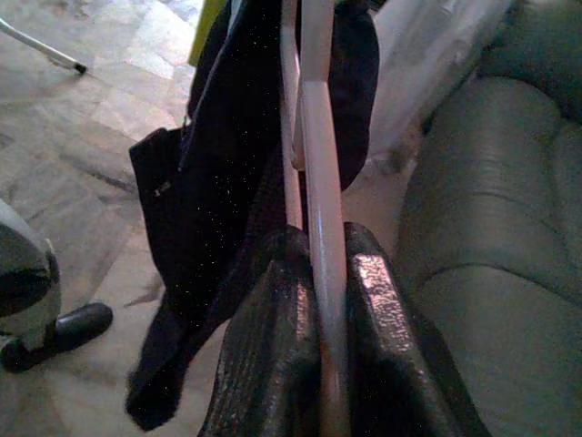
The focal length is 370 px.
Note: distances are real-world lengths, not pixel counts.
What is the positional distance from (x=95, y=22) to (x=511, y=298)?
1.406 m

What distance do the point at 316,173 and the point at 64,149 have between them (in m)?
1.055

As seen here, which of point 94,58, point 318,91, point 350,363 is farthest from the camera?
point 94,58

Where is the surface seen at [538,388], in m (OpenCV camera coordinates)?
(0.315, 0.217, 0.462)

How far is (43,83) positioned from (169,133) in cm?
109.8

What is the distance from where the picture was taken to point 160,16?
1300mm

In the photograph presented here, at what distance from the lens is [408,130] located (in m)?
1.172

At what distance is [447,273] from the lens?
58.8 centimetres

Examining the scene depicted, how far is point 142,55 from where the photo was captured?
1.177m

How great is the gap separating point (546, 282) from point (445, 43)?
591mm

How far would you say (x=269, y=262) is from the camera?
0.073 meters

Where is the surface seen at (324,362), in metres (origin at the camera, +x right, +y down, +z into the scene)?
(0.006, 0.026, 0.064)

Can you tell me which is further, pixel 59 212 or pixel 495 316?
pixel 59 212

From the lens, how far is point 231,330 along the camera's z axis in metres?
0.065

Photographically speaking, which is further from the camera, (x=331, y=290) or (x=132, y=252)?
(x=132, y=252)

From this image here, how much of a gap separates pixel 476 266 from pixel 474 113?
0.435m

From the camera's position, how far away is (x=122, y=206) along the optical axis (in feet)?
2.935

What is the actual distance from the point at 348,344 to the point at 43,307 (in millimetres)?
545

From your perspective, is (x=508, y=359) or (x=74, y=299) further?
(x=74, y=299)

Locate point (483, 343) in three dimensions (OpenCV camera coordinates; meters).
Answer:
(0.259, 0.170, 0.488)

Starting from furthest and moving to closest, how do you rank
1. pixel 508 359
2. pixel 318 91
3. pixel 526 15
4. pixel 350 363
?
pixel 526 15 > pixel 508 359 > pixel 318 91 > pixel 350 363

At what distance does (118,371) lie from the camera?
0.712m

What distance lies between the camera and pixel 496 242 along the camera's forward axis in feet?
1.883
